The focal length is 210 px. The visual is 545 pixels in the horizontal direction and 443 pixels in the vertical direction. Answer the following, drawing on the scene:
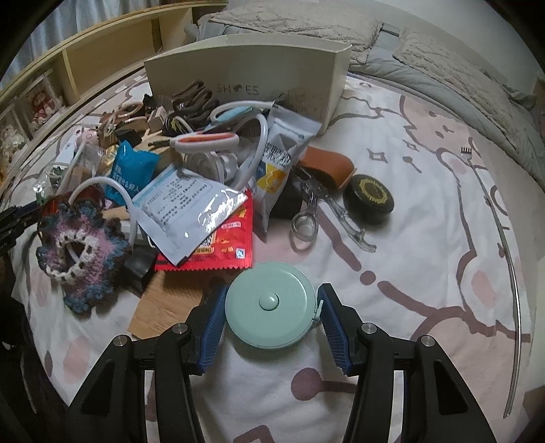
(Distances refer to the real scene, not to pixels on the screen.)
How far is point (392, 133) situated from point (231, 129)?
0.860ft

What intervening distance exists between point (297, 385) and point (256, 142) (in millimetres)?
185

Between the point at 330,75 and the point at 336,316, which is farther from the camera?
the point at 330,75

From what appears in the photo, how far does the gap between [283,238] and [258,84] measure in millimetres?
197

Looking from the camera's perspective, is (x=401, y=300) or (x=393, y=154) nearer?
(x=401, y=300)

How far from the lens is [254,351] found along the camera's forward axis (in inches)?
4.40

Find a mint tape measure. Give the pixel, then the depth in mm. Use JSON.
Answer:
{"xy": [268, 305], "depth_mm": 98}

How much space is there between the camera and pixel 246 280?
4.26 inches

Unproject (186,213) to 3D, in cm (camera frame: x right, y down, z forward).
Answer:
(-6.1, -1.5, 13.7)

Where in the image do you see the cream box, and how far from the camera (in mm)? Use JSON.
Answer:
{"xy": [252, 81], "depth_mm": 210}

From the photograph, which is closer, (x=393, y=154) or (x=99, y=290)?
(x=99, y=290)

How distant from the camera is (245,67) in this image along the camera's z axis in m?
0.195

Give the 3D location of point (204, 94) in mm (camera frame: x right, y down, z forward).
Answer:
(-80, -162, 195)

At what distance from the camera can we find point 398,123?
0.993ft

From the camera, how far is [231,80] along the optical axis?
216mm

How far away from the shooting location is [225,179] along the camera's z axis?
16.5 centimetres

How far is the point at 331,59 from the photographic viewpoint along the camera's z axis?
0.517 ft

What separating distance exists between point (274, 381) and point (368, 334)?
0.068m

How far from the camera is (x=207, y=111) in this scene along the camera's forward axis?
0.659 feet
